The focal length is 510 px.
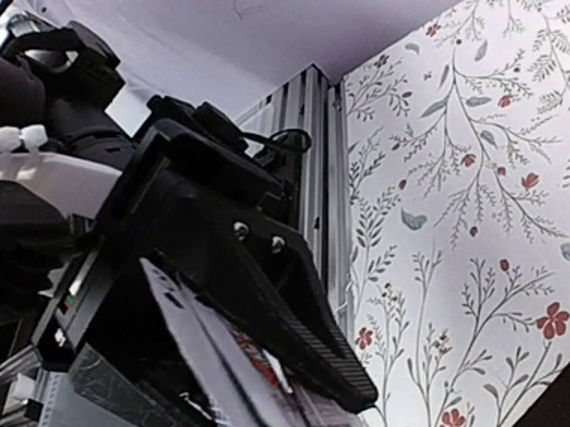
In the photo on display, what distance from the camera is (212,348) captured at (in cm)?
11.6

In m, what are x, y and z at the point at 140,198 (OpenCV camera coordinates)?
(-0.047, -0.005, 0.160)

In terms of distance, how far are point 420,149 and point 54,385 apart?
0.60 metres

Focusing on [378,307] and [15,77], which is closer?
[15,77]

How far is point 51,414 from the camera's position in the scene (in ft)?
2.04

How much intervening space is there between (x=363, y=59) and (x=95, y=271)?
1.687ft

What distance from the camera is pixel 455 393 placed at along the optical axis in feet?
0.85

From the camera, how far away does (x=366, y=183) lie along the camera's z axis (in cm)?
41.5

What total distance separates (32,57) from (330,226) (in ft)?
0.87

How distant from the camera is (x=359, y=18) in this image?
0.56 meters

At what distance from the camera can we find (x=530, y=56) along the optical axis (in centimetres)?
35.3

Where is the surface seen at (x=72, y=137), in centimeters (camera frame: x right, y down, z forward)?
(-9.3, -3.4, 20.9)

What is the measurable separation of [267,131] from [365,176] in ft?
0.69

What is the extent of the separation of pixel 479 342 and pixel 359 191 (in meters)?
0.18

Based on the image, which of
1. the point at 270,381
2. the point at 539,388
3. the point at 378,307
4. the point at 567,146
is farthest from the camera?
the point at 378,307

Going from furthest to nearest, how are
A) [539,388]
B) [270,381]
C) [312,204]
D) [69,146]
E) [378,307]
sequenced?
1. [312,204]
2. [378,307]
3. [539,388]
4. [69,146]
5. [270,381]

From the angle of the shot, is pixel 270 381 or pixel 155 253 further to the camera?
pixel 155 253

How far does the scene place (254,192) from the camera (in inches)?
7.22

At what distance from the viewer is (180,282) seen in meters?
0.14

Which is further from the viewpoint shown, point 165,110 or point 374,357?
point 165,110

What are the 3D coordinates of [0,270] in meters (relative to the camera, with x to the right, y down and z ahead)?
(-0.068, 0.013, 0.110)

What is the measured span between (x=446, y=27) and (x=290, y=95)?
0.22 metres

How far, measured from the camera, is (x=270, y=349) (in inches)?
5.20
